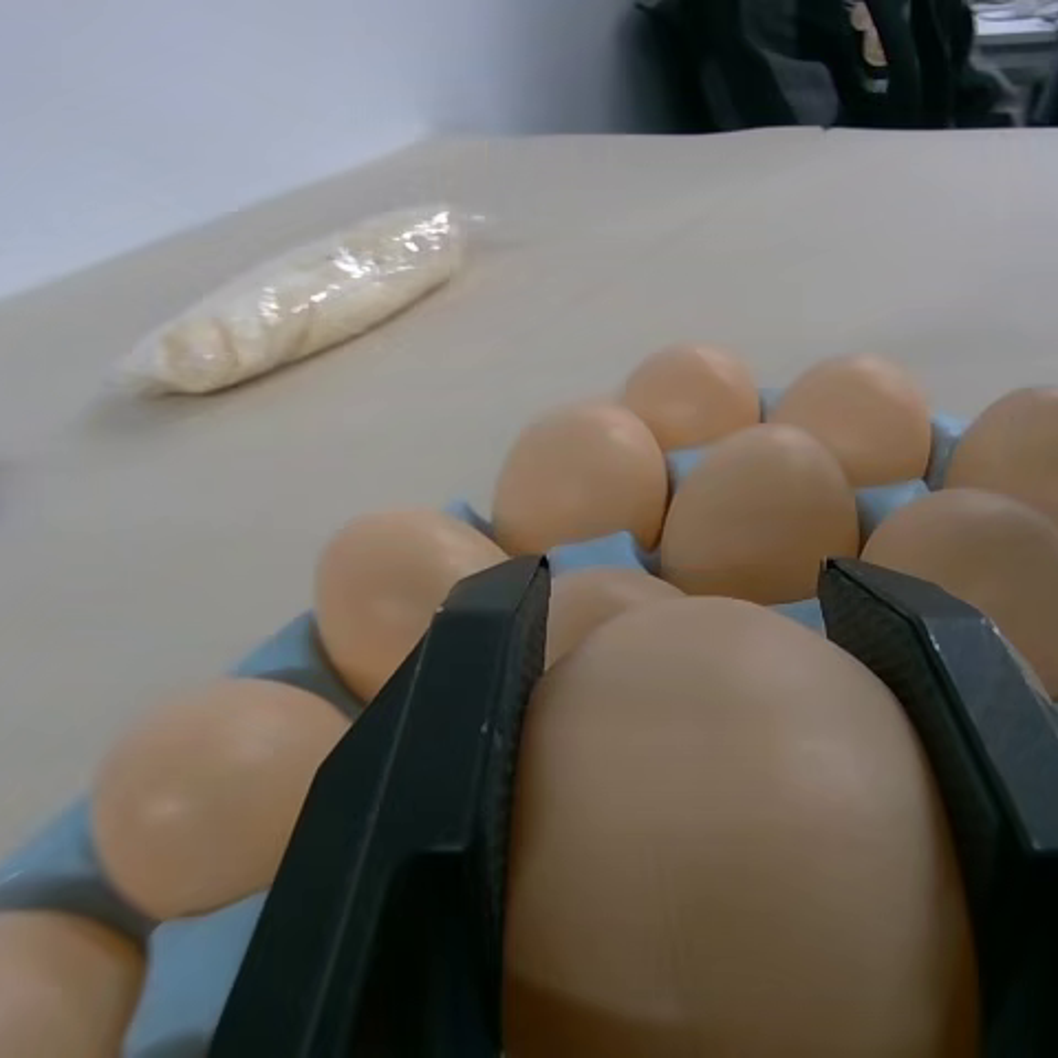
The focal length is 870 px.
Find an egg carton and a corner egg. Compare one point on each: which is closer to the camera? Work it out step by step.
Egg carton: pixel (56, 871), depth: about 12.8 cm
Corner egg: pixel (765, 508), depth: about 17.6 cm
Comparison: 12.8 < 17.6
Closer to the camera: egg carton
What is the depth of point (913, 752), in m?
0.07
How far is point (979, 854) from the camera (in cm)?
6.2
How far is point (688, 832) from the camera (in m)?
0.07
